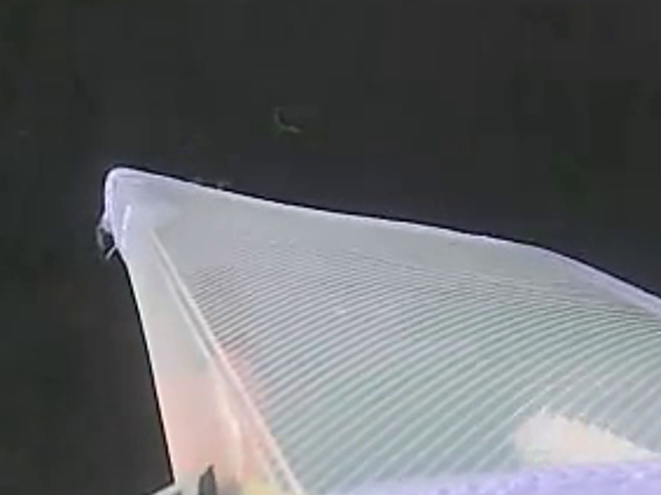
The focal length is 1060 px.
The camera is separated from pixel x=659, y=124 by 0.349 metres.
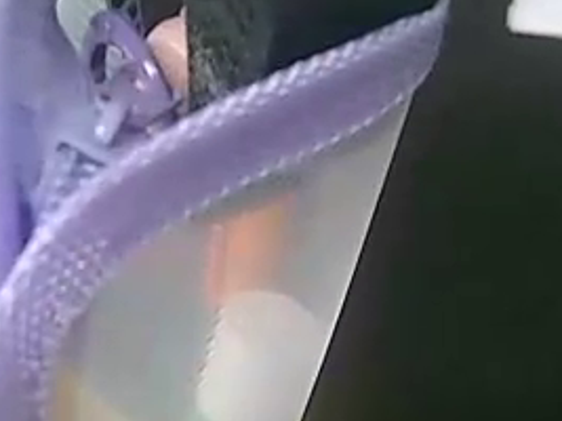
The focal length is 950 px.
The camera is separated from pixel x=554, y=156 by 0.393 metres.
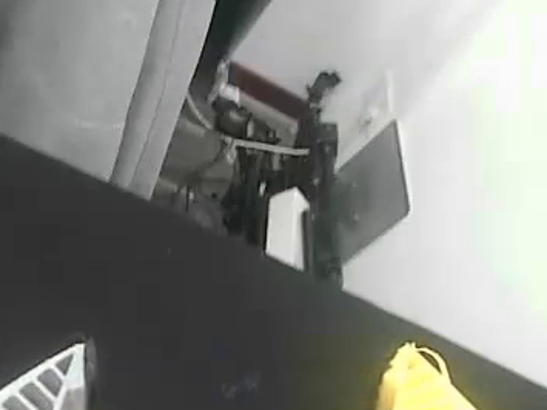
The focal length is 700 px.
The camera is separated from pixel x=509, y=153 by 1.253 metres.
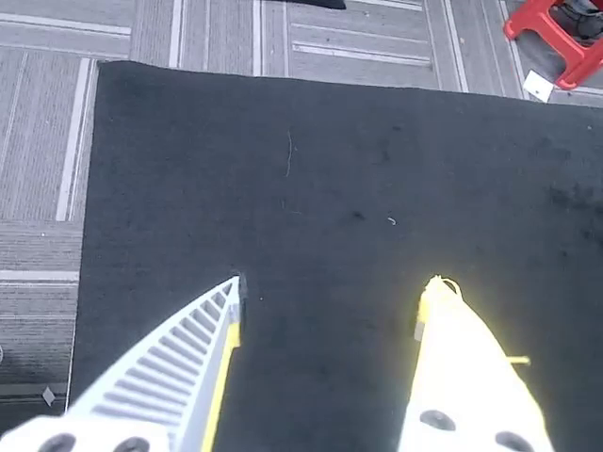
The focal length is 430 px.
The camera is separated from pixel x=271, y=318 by 0.323 metres.
